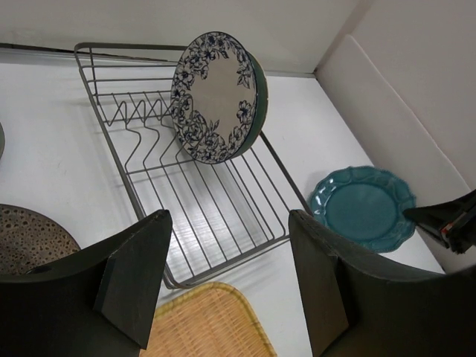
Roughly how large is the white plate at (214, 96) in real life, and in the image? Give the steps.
True size ≈ 20.7 cm
Edges: (218, 32), (218, 163)
Size in the image = 163 − 32 = 131 px
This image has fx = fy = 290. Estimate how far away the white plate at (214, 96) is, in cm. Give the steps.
Distance from the camera = focal length × true size / size in the image = 290 × 20.7 / 131 = 45.8 cm
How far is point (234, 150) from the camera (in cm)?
47.0
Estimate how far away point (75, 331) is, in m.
0.066
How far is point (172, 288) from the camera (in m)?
0.409
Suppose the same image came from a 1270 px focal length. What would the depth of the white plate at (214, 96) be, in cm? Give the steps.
Distance from the camera = focal length × true size / size in the image = 1270 × 20.7 / 131 = 200.7 cm
